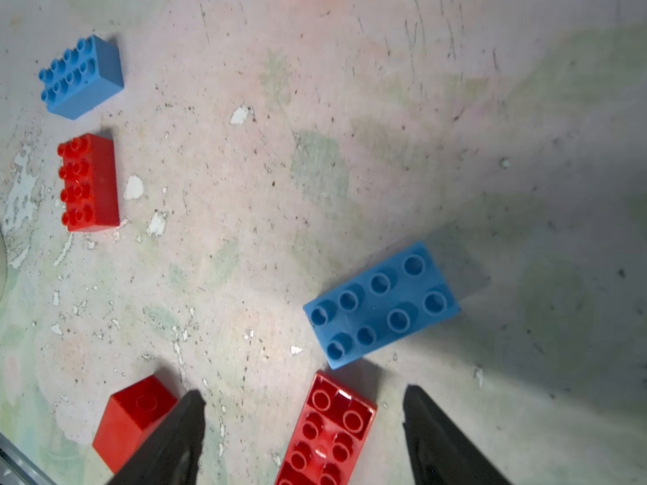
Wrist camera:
### Cropping slivers off the image's upper edge, which object is lost sooner, the red brick at 327,433 or the blue brick at 380,302?
the blue brick

### Suppose the photo is turned upside down. Does the red brick at 327,433 end up nearer the bottom than the blue brick at 380,302?
no

